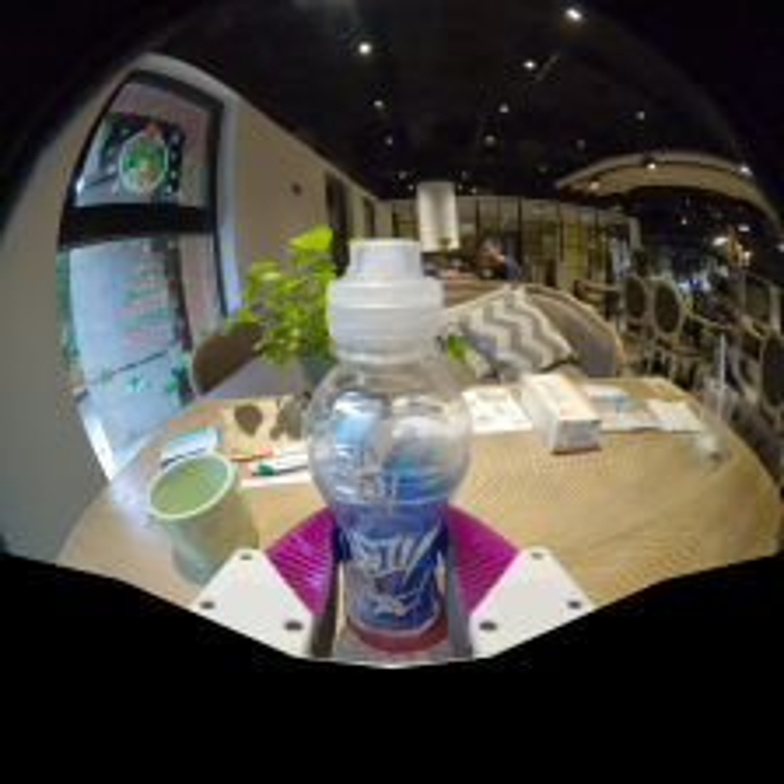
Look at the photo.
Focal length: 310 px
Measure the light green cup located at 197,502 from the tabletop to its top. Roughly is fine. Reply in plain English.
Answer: It stands 8 cm high.
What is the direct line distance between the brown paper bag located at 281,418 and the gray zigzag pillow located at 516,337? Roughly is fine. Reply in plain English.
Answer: I get 102 cm.
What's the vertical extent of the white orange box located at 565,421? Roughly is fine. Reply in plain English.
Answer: It's 5 cm tall.
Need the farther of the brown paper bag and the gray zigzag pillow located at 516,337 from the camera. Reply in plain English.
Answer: The gray zigzag pillow is deeper.
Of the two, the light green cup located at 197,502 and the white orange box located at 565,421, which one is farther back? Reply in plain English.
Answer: The white orange box sits farther back.
